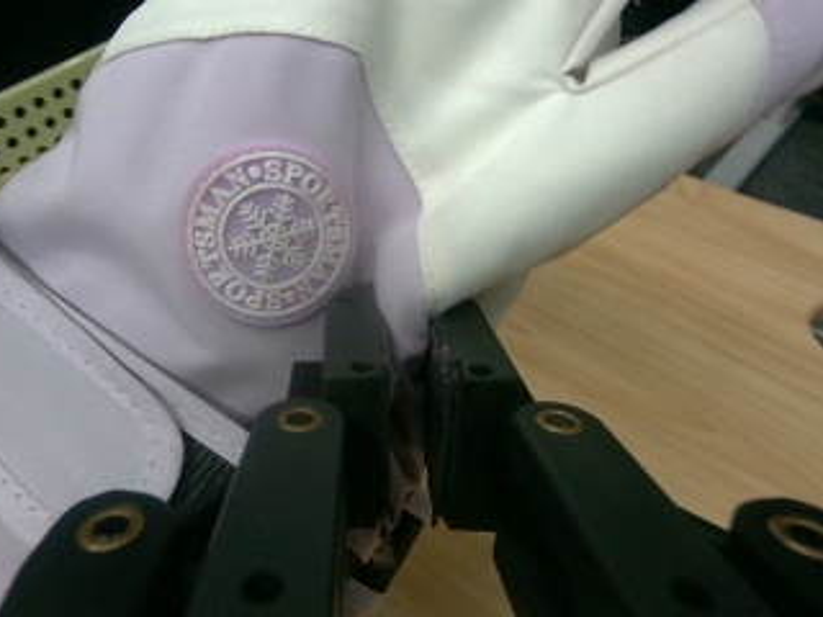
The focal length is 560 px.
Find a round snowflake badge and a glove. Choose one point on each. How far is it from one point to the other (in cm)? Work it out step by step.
Round snowflake badge: pixel (268, 212), depth ≈ 9.1 cm
Glove: pixel (317, 147), depth ≈ 9.0 cm
Difference across the image ≈ 1.3 cm
Depth difference = 9.1 − 9.0 = 0.1 cm
Straight-line distance = √(difference across the image² + depth difference²) = √(1.3² + 0.1²) = 1.3 cm
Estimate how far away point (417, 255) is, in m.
0.10
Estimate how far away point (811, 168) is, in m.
1.30
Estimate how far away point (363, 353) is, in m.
0.08
